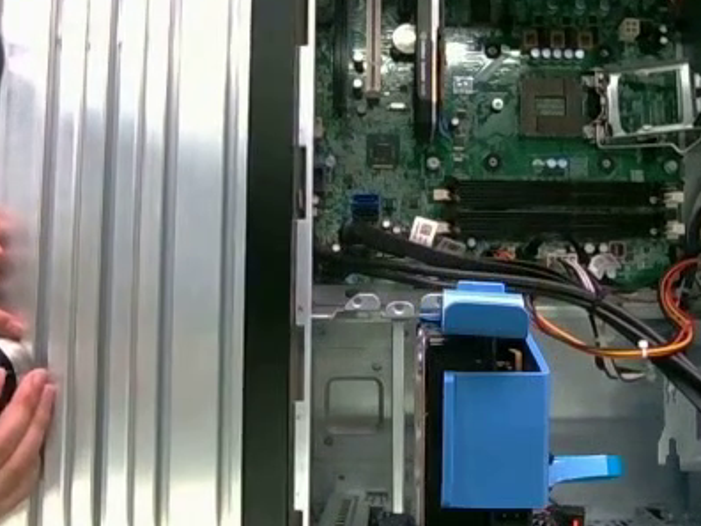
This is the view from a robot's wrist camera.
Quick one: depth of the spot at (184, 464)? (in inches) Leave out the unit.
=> 18.2
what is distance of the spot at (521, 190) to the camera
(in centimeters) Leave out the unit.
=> 44.1
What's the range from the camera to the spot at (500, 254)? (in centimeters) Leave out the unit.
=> 43.5
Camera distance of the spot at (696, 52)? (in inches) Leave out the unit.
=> 16.9
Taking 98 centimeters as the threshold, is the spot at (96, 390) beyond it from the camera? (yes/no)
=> no
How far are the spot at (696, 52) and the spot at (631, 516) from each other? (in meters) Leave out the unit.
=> 0.304
